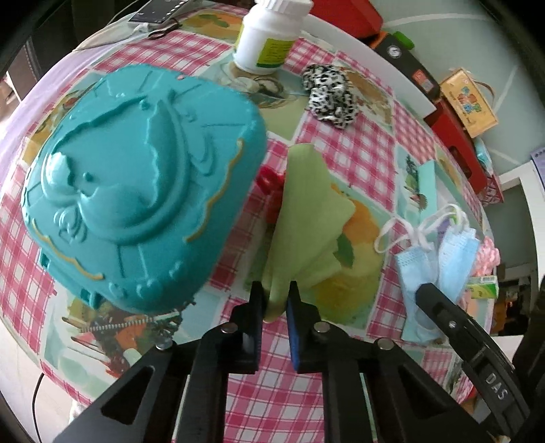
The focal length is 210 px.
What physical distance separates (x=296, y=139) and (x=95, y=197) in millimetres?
162

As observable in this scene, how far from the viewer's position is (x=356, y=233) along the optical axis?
0.166m

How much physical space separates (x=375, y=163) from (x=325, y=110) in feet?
0.255

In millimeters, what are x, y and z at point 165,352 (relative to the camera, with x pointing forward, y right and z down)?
(61, -39, 44)

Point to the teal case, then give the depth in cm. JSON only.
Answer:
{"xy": [136, 184], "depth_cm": 4.2}

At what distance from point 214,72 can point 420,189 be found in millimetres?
277

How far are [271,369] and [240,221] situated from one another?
10.5 centimetres

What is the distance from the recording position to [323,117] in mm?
180

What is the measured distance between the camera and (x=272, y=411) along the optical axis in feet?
0.365

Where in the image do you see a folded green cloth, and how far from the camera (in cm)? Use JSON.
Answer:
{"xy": [307, 218], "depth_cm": 11.9}

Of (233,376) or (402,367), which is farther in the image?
(233,376)

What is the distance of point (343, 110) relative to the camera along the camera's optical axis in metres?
0.179

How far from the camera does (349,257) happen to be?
15.9 centimetres

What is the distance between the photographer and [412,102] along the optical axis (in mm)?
310

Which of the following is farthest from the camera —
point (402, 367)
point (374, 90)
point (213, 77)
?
point (374, 90)

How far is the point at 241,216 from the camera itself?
0.140m

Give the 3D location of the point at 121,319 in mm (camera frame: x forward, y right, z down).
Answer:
(99, -95, 53)

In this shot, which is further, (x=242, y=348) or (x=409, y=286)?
(x=409, y=286)

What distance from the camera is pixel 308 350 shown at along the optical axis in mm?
69
